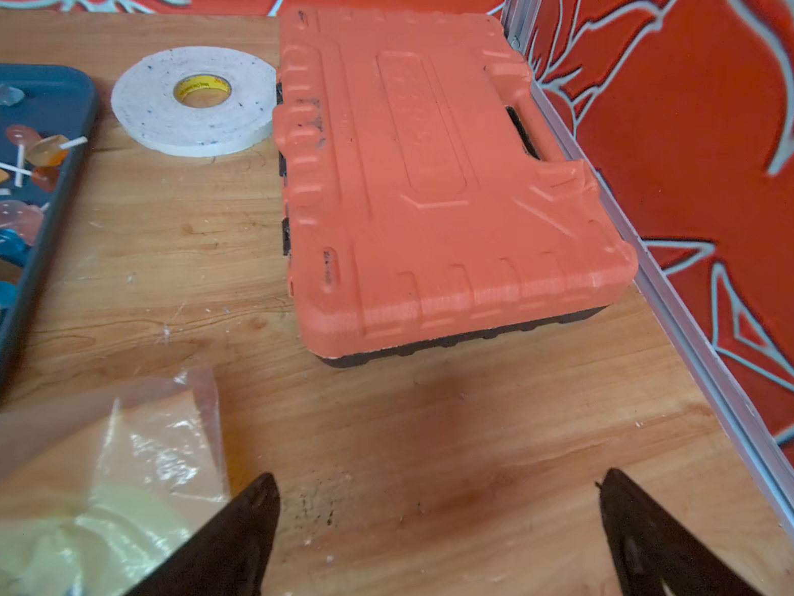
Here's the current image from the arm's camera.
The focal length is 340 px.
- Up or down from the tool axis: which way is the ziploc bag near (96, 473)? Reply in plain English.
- The gripper should go down.
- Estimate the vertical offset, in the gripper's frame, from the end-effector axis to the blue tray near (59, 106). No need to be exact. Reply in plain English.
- Roughly 9 cm up.
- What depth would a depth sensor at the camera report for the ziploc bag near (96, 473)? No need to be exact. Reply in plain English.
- Looks like 14 cm.
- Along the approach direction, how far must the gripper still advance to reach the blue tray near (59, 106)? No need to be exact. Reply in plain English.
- 22 cm along the approach axis.
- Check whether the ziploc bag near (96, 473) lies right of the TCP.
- Nope
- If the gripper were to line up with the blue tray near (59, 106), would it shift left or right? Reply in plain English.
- Left.
